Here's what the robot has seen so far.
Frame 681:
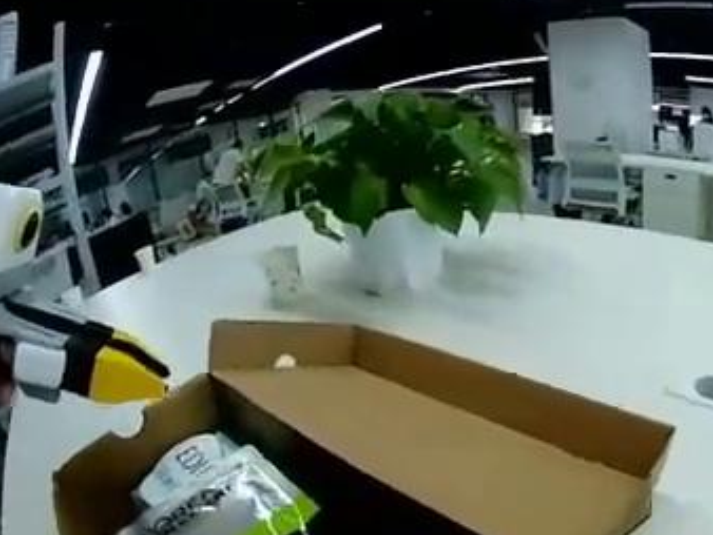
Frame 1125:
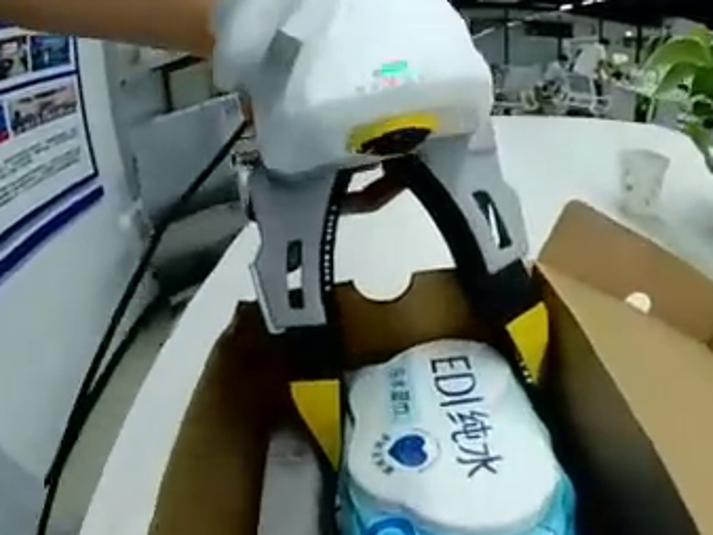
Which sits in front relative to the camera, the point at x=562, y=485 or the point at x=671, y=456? the point at x=671, y=456
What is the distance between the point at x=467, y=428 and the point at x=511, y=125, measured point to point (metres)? approximately 1.21 metres
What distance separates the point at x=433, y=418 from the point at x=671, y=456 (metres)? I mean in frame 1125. approximately 0.09 metres
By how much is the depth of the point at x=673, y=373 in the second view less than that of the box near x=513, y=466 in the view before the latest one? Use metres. 0.06 metres
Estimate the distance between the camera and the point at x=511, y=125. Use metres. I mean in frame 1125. approximately 1.20 metres
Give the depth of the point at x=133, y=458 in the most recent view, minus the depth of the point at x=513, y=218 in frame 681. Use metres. -0.81 metres
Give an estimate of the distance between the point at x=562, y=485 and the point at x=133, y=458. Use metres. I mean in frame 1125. approximately 0.27 metres
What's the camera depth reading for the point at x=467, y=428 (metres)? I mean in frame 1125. approximately 0.15 metres
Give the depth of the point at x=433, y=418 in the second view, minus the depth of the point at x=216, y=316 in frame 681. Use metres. -0.58 metres
